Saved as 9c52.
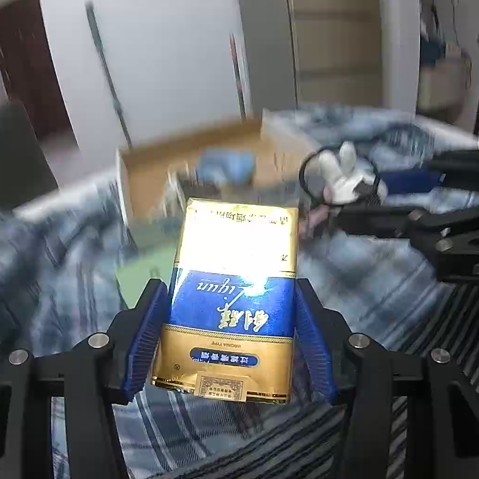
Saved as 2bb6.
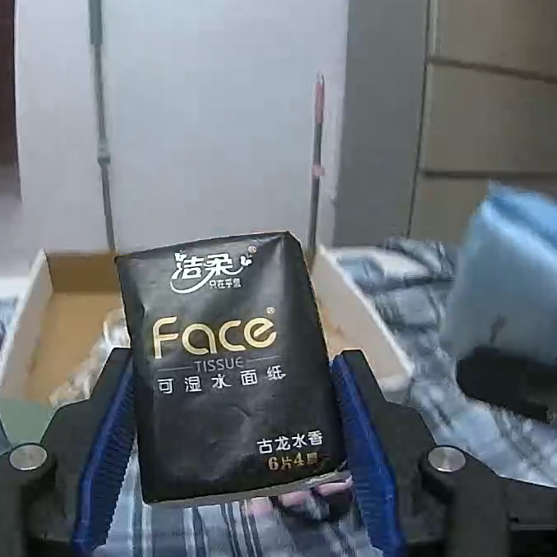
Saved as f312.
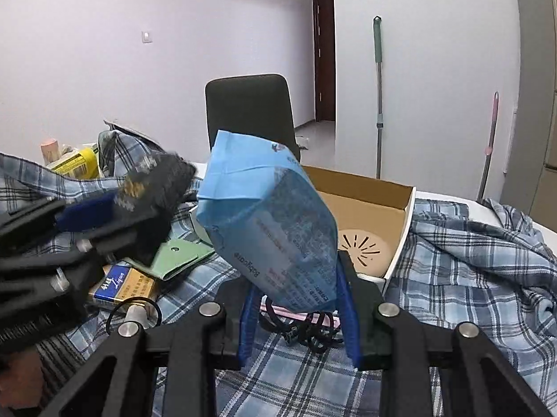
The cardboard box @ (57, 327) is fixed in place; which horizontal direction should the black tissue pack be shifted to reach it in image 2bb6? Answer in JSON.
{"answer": "left"}
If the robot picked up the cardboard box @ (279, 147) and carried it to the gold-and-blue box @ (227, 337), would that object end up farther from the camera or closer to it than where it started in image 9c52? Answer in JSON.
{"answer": "closer"}
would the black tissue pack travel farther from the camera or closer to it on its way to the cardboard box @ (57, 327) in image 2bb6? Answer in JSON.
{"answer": "farther"}
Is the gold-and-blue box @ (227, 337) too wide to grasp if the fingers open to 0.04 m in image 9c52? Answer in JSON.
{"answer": true}
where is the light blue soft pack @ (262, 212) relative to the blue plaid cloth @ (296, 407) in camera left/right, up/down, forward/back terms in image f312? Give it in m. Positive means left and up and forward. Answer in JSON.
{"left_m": 0.01, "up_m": 0.15, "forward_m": -0.07}
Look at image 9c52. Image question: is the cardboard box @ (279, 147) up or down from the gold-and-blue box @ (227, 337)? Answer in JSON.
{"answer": "up"}
